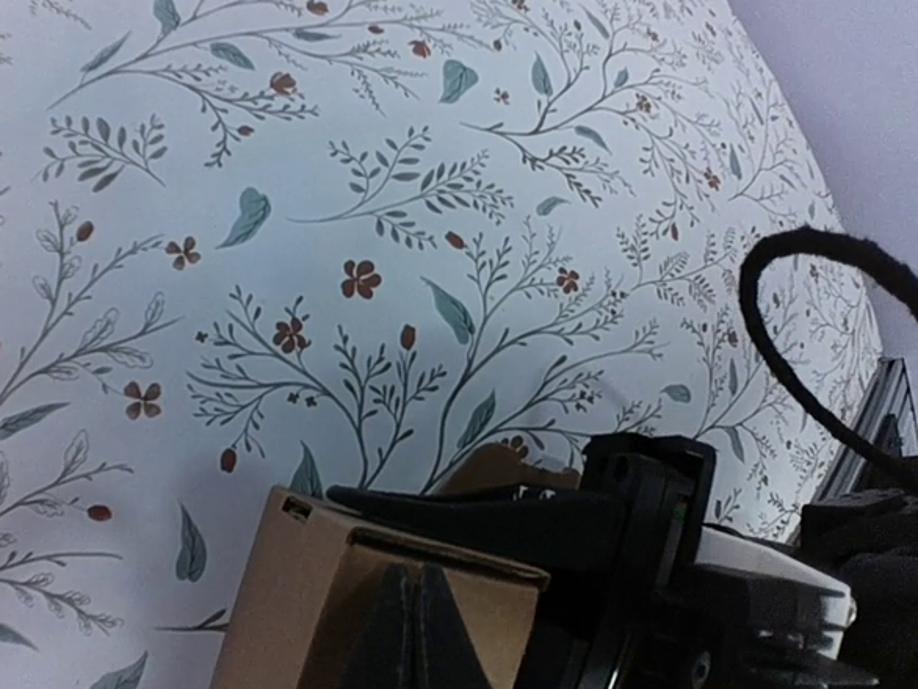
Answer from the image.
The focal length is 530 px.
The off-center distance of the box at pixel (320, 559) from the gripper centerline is 2.0 cm left.
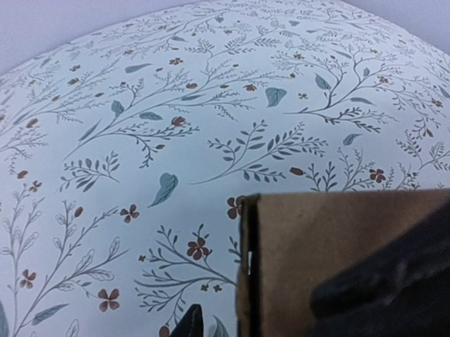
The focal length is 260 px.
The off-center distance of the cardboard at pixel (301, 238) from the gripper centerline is 1.1 cm right.
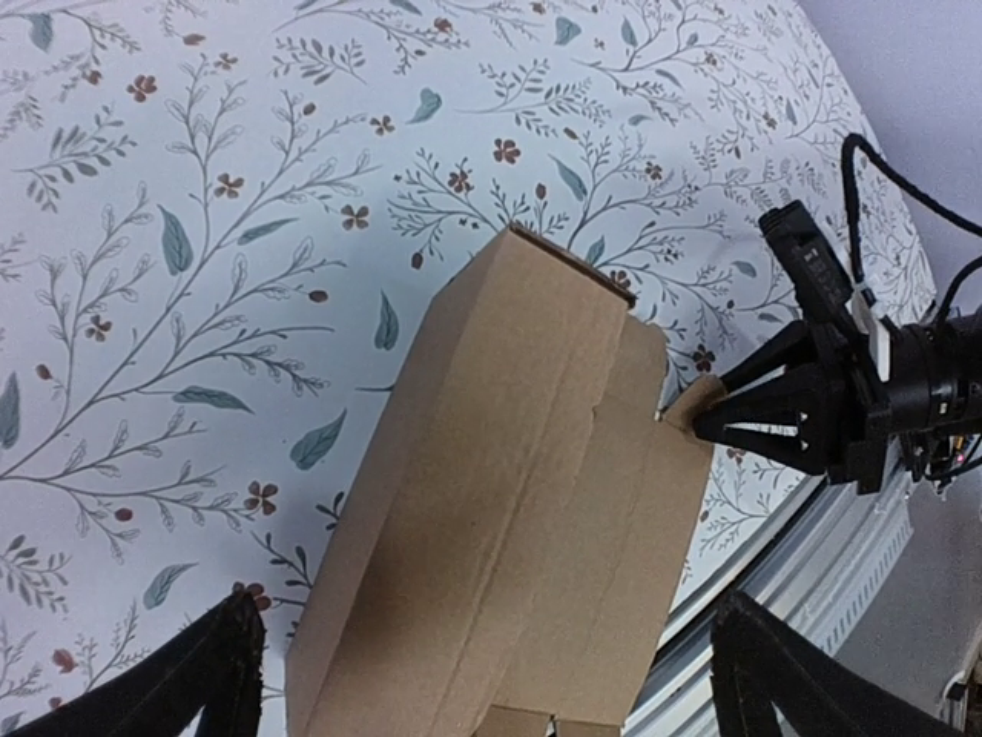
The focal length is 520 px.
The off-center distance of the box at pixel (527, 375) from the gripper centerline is 1.1 cm right.
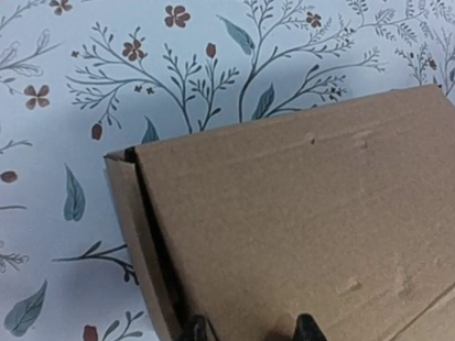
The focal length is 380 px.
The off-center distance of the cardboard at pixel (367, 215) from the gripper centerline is 4.2 cm right.
